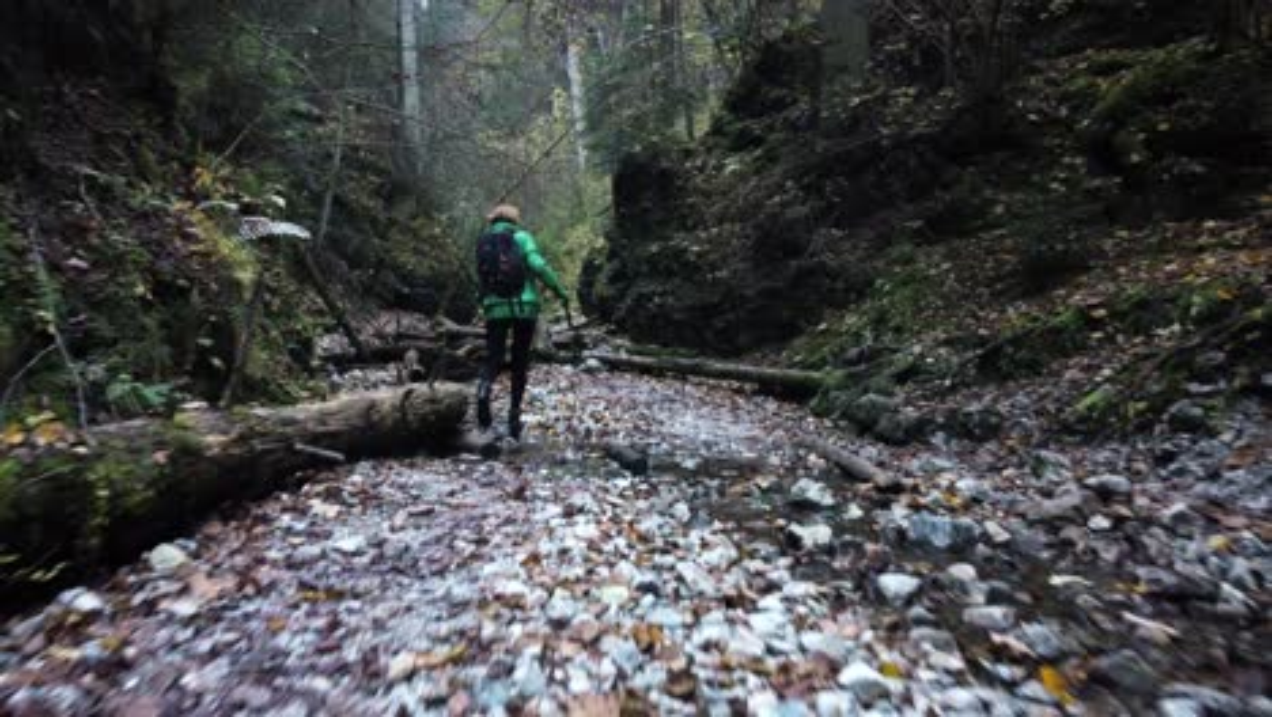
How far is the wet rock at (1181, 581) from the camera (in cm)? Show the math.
Edge pixels: (1138, 580), (1217, 591)
Real span ≈ 35.9 cm
Span in the image = sqrt((1217 - 1138)^2 + (591 - 580)^2) = 80 px
Focal length ≈ 770 px
Distance = focal length * real span / span in the image = 770 * 35.9 / 80 = 345.5 cm
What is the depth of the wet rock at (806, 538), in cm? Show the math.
Edge pixels: (786, 532), (832, 532)
Real span ≈ 26.4 cm
Span in the image = 832 - 786 = 46 px
Distance = focal length * real span / span in the image = 770 * 26.4 / 46 = 441.9 cm
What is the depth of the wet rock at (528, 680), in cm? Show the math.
Edge pixels: (529, 657), (529, 698)
Real span ≈ 14.7 cm
Span in the image = 698 - 657 = 41 px
Distance = focal length * real span / span in the image = 770 * 14.7 / 41 = 276.1 cm
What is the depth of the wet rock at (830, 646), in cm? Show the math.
Edge pixels: (799, 636), (851, 652)
Real span ≈ 21.5 cm
Span in the image = sqrt((851 - 799)^2 + (652 - 636)^2) = 54 px
Distance = focal length * real span / span in the image = 770 * 21.5 / 54 = 306.6 cm
